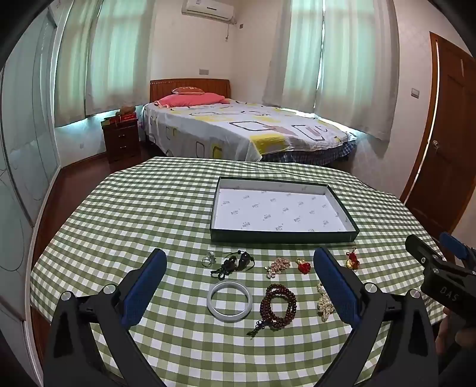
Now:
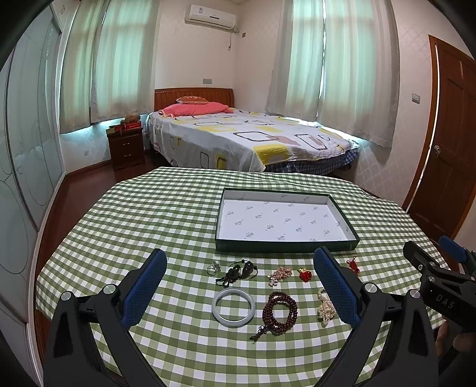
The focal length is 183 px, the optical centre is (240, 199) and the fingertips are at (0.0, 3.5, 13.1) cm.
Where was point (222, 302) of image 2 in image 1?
[218, 295]
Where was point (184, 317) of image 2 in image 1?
[178, 311]
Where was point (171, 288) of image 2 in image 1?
[165, 281]
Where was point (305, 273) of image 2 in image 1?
[303, 265]
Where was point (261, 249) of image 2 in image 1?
[258, 240]
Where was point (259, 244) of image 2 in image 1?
[256, 234]
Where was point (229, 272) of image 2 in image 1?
[225, 263]
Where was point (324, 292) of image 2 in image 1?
[323, 285]
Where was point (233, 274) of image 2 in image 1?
[229, 266]
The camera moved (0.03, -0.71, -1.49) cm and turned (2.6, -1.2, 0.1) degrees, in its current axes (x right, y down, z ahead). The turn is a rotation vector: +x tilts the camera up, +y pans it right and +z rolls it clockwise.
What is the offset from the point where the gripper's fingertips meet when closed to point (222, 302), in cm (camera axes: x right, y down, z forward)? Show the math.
In image 1: (218, 295)
Lens distortion: too large to triangulate
Estimated depth: about 26.2 cm
Right of the camera: about -3.0 cm
Down from the camera: about 16.7 cm
Offset = (right, down, depth) - fingertips = (-3.0, 16.7, 26.2) - (0.0, 3.5, 13.1) = (-3.0, 13.2, 13.1) cm
Between the fingers? no
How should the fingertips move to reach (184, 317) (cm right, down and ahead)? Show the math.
In image 1: (178, 311)
Lens distortion: too large to triangulate
Estimated depth: about 22.9 cm
Right of the camera: about -8.6 cm
Down from the camera: about 18.2 cm
Offset = (right, down, depth) - fingertips = (-8.6, 18.2, 22.9) - (0.0, 3.5, 13.1) = (-8.6, 14.7, 9.8) cm
Between the fingers? no
